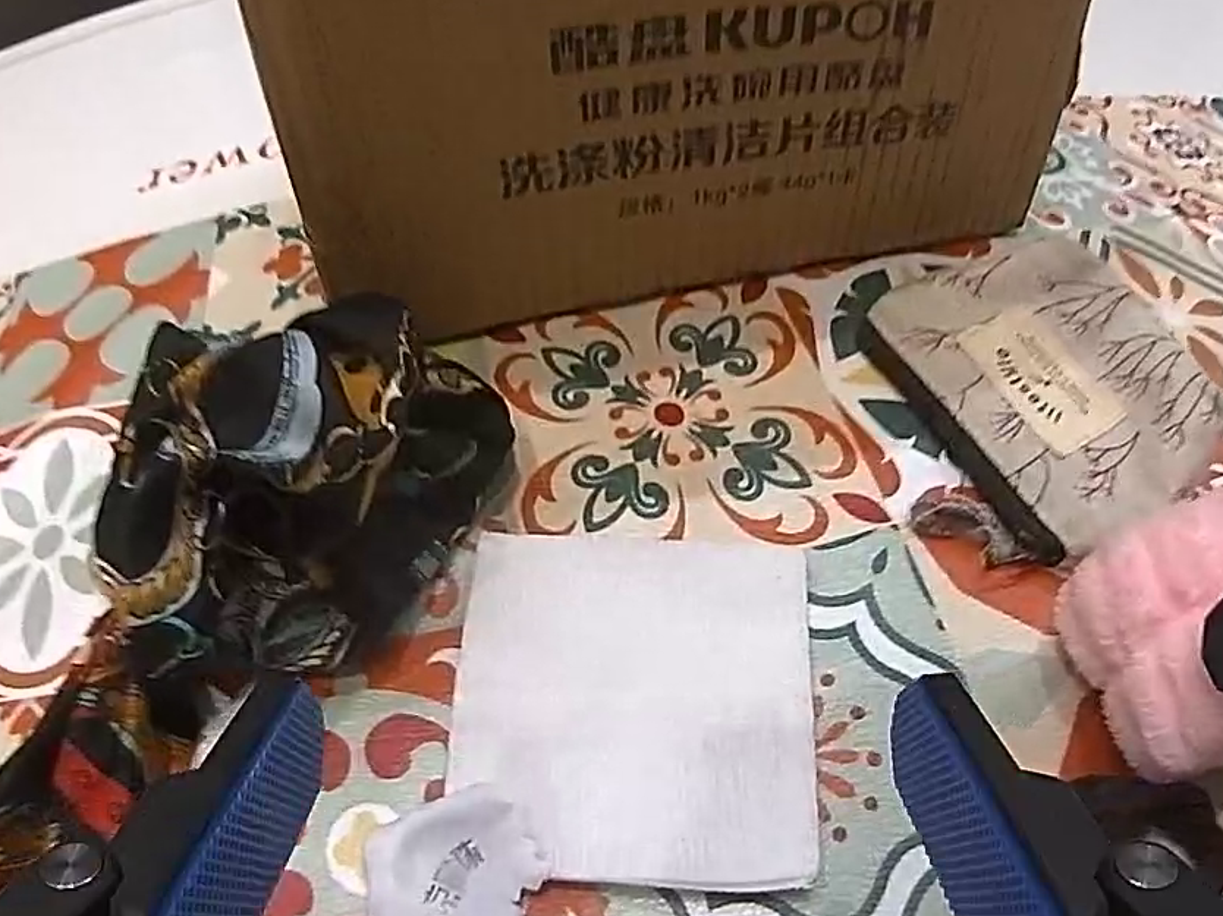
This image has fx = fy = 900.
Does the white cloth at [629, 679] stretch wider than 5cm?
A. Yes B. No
A
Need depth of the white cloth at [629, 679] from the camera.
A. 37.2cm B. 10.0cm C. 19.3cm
C
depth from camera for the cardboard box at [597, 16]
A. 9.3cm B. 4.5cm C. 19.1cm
C
